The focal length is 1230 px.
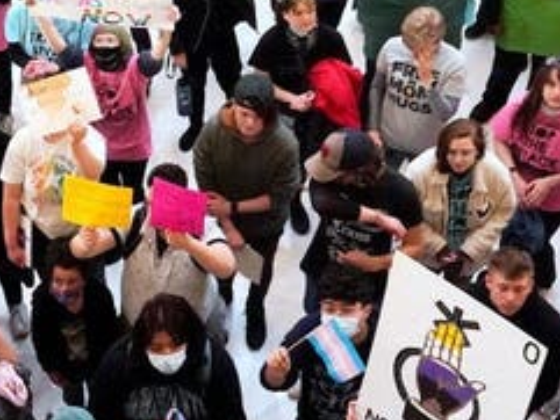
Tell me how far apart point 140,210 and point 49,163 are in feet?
1.61

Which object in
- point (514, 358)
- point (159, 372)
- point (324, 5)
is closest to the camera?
point (514, 358)

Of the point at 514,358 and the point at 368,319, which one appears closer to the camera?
the point at 514,358

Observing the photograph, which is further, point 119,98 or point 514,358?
point 119,98

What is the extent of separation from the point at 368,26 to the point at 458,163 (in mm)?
1924

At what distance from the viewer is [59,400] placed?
613 cm

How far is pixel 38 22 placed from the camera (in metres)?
6.71

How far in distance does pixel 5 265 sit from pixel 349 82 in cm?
199

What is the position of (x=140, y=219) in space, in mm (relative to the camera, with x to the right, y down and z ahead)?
(-595, 39, 5277)

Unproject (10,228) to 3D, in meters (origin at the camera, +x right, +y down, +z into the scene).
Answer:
(-1.23, 0.08, 5.67)

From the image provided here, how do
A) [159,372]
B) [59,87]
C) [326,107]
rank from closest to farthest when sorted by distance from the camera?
[159,372], [59,87], [326,107]

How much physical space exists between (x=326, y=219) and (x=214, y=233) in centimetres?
55

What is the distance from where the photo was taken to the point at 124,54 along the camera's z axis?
6149mm

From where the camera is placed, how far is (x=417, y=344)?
4.13 meters

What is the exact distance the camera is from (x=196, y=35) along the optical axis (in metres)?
7.08

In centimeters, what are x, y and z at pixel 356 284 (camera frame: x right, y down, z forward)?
(29, 28, 464)

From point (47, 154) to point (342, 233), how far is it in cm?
135

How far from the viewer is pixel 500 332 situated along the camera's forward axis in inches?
151

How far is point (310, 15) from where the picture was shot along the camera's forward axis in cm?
627

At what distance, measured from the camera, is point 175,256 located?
5.08m

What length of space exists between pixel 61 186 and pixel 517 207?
2.16 meters

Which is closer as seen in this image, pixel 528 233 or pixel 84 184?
pixel 84 184

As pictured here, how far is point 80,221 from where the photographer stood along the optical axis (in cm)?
488
